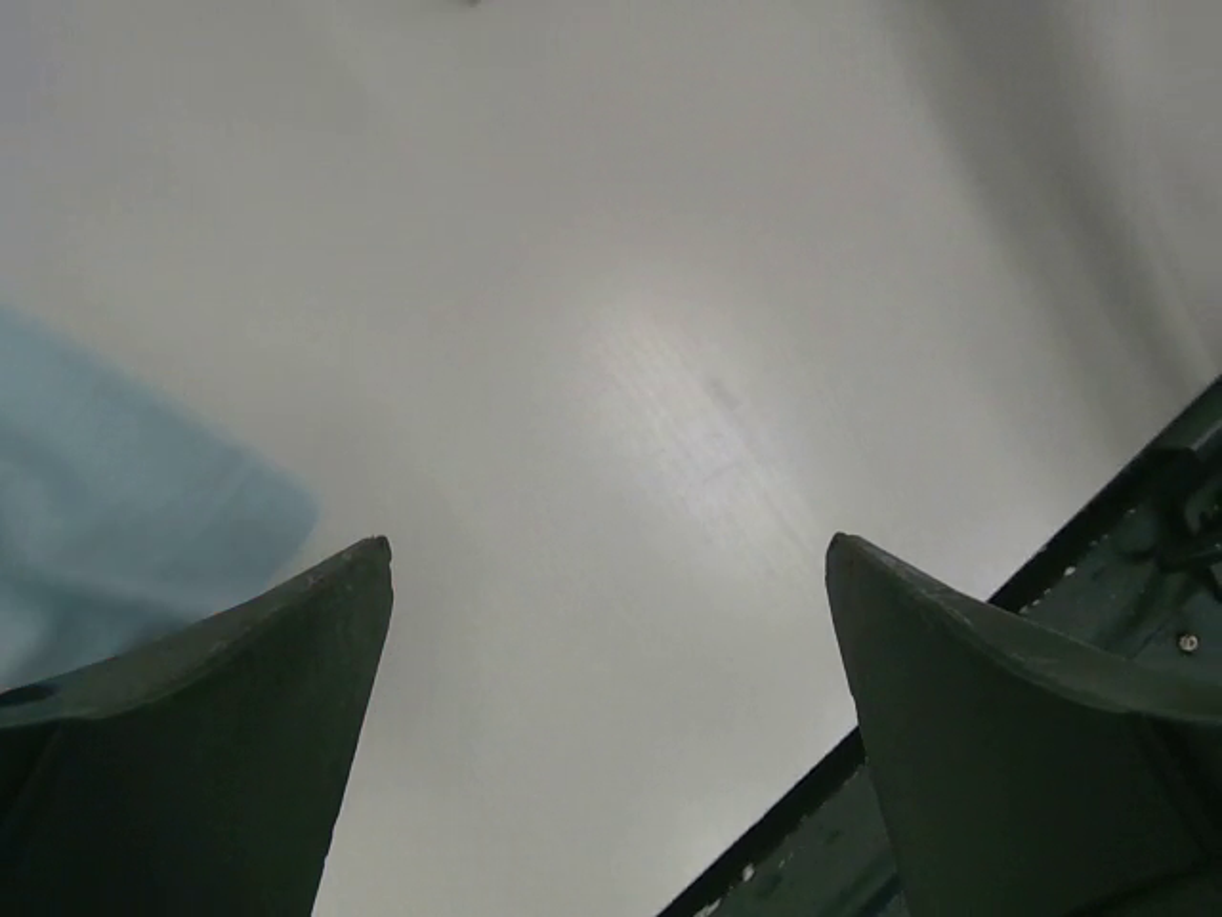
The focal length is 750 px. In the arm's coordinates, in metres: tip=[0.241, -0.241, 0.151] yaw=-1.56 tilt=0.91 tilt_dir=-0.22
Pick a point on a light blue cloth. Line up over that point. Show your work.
Light blue cloth: pixel (142, 524)
Where the gripper would land: (507, 504)
Error right in the picture ≈ -0.123 m
Error up in the picture ≈ -0.004 m
Picture right, in the arm's axes = (cos(yaw), sin(yaw)) = (cos(-1.56), sin(-1.56)) = (0.011, -1.000)
Picture up, in the arm's axes = (-sin(yaw), cos(yaw)) = (1.000, 0.011)
Move = error right · picture right + error up · picture up = -0.123 · (0.011, -1.000) + (-0.004) · (1.000, 0.011) = (-0.005, 0.123) m
Goal = tip + move = (0.241, -0.241) + (-0.005, 0.123) = (0.236, -0.118) m
Length of the move = √((-0.005)² + 0.123²) = 0.123 m
Lined up before moving (within 0.02 m)? 0.123 ≥ 0.02, so no
